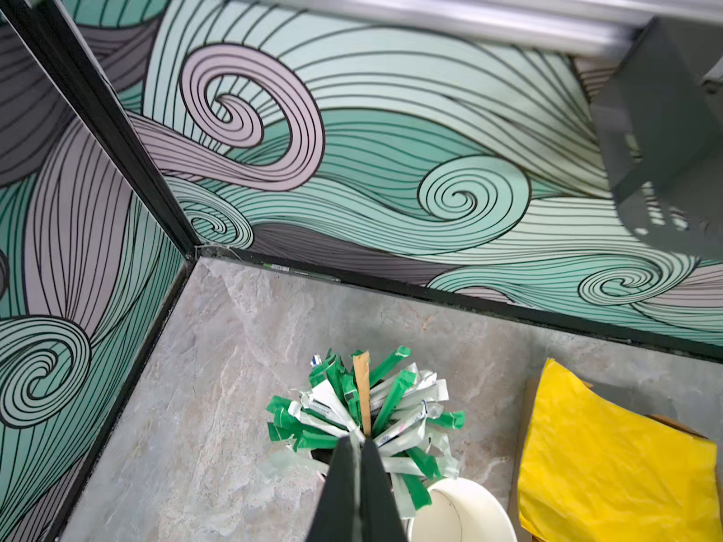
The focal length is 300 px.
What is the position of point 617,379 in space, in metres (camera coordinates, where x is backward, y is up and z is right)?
(-0.489, -0.160, 0.404)

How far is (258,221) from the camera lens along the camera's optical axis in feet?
1.625

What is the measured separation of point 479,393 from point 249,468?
1.115ft

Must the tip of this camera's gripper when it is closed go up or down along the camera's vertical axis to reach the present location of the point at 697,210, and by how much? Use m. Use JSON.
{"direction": "up", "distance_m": 0.082}

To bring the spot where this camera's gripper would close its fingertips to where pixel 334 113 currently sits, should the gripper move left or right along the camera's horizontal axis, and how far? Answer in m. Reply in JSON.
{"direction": "left", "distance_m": 0.026}

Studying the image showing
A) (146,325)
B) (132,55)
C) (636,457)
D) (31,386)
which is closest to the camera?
(132,55)

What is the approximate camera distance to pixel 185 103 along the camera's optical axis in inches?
13.42

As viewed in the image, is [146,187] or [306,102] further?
[146,187]

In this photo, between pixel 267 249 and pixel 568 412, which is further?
pixel 267 249

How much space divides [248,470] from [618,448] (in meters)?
0.486

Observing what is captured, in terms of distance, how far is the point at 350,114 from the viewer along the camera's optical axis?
324mm

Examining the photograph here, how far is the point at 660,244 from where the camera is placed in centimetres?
18.5

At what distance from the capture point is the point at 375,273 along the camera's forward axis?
0.557m

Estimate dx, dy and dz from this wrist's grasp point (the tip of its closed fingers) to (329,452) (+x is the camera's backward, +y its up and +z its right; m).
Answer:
(-0.162, -0.093, -0.024)

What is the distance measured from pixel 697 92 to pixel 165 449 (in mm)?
578

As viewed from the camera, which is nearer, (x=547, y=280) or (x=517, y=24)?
(x=517, y=24)

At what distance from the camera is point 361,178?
0.390 metres

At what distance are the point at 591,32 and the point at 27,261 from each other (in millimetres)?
533

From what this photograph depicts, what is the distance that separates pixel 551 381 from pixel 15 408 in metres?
0.642

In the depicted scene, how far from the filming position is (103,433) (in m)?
0.424

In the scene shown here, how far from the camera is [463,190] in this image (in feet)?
1.252

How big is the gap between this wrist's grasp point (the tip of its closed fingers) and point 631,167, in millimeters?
226

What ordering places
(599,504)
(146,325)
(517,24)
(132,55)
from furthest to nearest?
(146,325) > (599,504) > (132,55) > (517,24)

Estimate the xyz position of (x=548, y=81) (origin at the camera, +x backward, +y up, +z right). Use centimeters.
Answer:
(-27.2, 15.4, 16.2)

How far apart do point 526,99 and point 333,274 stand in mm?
373

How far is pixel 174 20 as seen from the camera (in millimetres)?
273

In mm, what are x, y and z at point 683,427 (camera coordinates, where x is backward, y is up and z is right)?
(-426, -200, 439)
